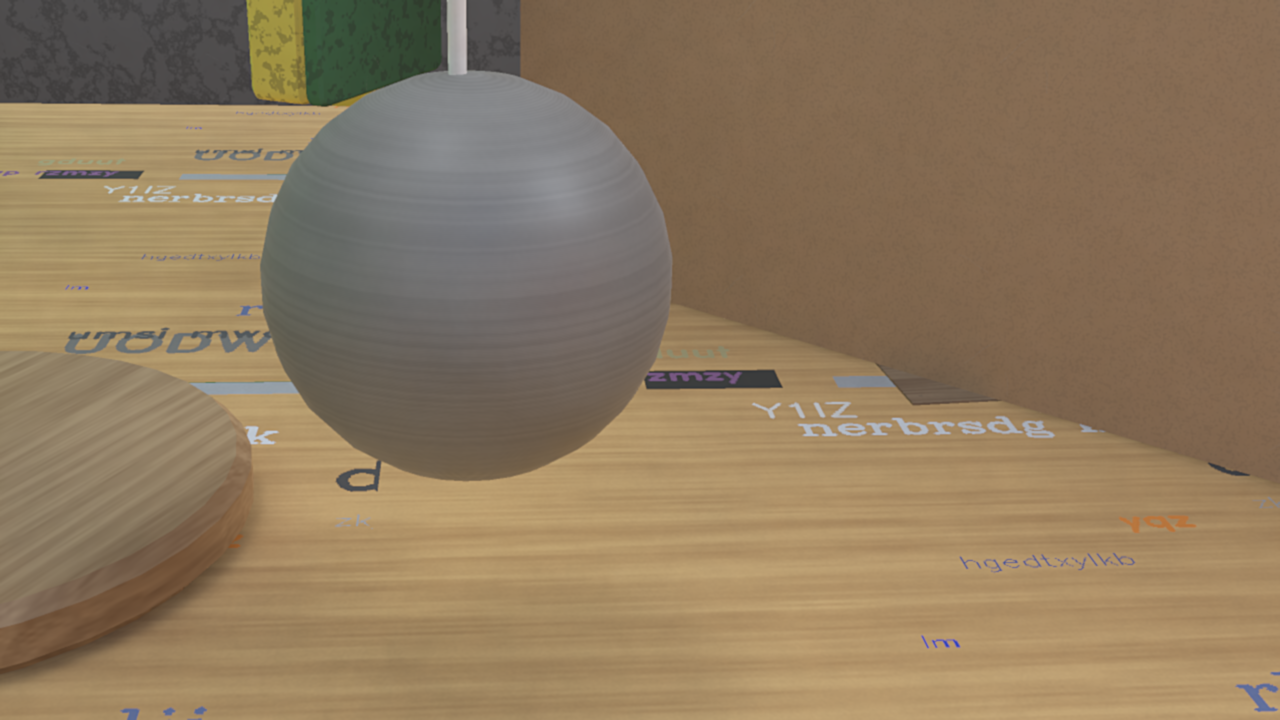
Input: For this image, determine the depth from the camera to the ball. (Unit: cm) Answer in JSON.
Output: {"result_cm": 21.6}
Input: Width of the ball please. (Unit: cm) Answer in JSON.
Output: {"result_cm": 6.3}
